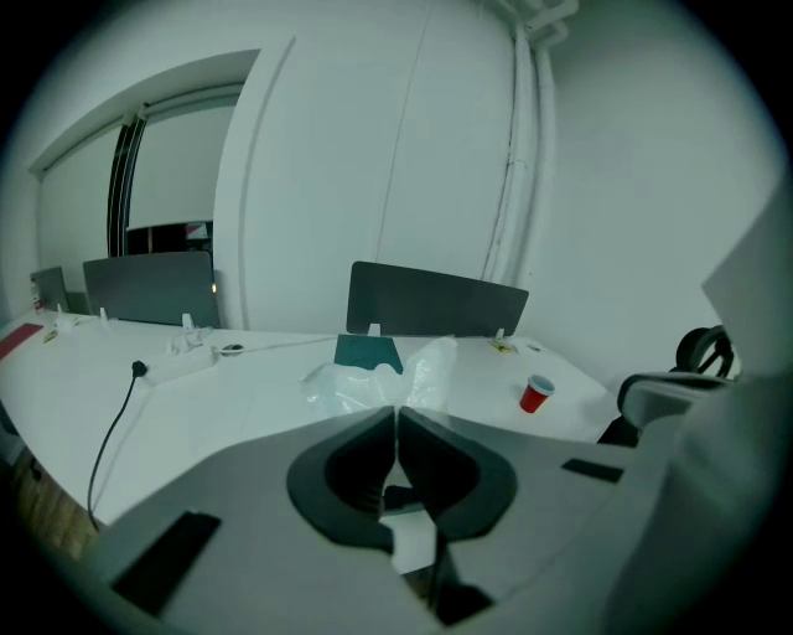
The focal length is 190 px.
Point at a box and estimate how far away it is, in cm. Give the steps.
Position in the image: (368, 352)
Edges: (336, 348), (399, 356)
Size in the image = √((399 - 336)² + (356 - 348)²) = 64 px
Actual size ≈ 15.1 cm
Depth = focal length · actual size / size in the image = 190 · 15.1 / 64 = 44.8 cm
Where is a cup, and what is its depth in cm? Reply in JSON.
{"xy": [535, 395], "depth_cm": 38.1}
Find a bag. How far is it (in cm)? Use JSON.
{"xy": [371, 382], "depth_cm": 12.3}
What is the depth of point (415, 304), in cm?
63.4
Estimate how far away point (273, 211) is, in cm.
48.2
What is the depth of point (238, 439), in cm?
22.4
